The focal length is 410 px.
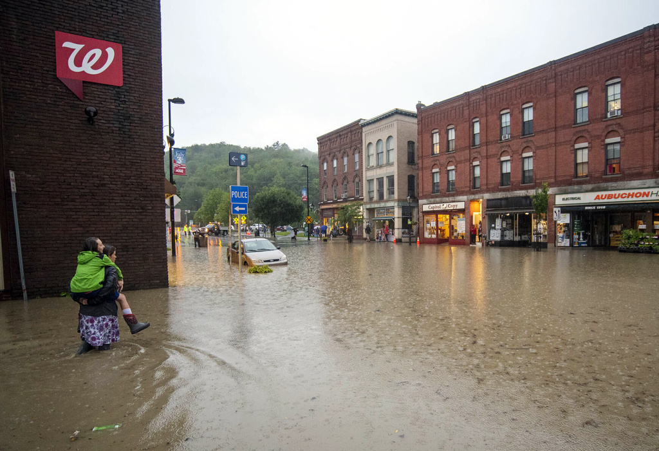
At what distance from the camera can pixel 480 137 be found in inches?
1341

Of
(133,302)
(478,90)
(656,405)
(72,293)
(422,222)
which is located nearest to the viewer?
(656,405)

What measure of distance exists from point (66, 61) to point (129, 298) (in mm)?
5961

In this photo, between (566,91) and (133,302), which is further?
(566,91)

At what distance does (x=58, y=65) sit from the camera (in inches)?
384

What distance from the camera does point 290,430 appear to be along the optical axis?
11.4ft

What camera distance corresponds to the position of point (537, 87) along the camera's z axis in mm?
29766

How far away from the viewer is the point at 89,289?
5.41 metres

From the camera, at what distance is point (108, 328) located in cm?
568

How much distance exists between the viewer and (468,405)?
12.7 feet

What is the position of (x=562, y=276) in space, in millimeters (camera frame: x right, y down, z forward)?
(7355, 1607, 12828)

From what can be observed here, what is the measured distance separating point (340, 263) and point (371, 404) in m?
14.8

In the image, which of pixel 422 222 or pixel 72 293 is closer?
pixel 72 293

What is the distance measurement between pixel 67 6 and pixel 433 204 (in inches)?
1303

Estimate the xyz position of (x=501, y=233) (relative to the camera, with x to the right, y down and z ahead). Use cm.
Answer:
(1358, 66, 3200)

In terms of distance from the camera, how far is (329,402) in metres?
4.01

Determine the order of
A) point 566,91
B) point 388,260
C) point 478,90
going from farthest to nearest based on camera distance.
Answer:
point 478,90 > point 566,91 > point 388,260

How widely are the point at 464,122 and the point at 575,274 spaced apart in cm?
2480

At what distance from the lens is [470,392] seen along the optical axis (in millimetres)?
4172

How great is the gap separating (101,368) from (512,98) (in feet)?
110

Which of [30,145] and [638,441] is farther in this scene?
[30,145]

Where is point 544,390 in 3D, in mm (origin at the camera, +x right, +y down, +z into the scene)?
(2225, 1708, 4207)

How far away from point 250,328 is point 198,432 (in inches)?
141
